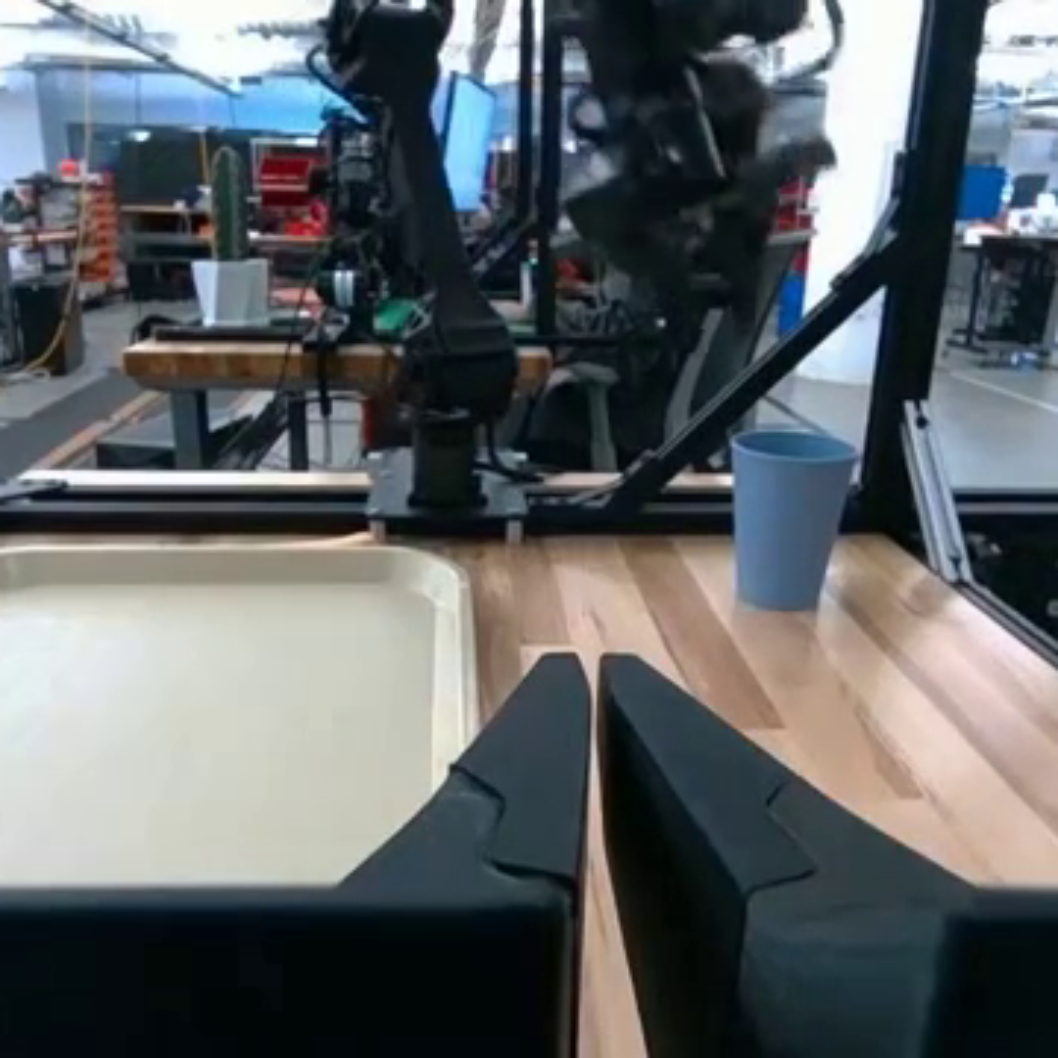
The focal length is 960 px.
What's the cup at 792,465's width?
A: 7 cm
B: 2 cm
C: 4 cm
A: 7 cm
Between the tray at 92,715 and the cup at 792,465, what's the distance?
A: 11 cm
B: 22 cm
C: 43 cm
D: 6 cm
C: 43 cm
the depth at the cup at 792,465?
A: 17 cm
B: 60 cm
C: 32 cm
B: 60 cm
